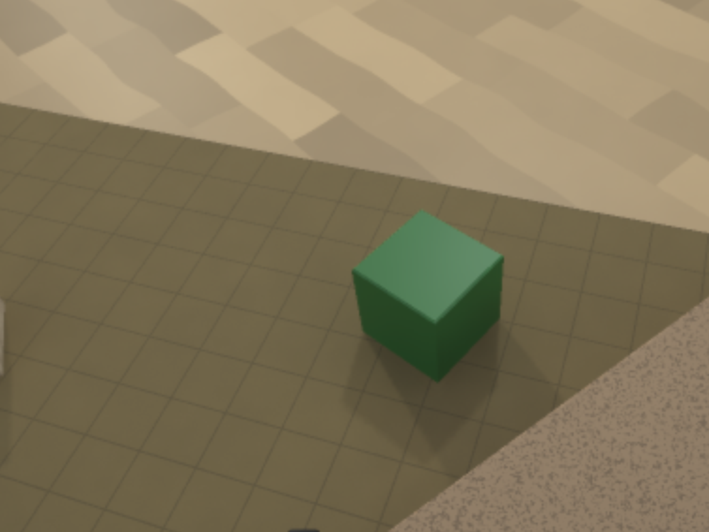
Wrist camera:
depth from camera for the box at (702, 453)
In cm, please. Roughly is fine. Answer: 18 cm
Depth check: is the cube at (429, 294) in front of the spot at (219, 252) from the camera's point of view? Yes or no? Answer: Yes
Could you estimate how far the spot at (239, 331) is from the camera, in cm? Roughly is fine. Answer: 27 cm
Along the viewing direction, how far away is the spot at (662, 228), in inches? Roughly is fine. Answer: 11 in
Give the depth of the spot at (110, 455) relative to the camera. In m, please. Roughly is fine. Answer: 0.25 m
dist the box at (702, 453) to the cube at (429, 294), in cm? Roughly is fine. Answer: 9 cm
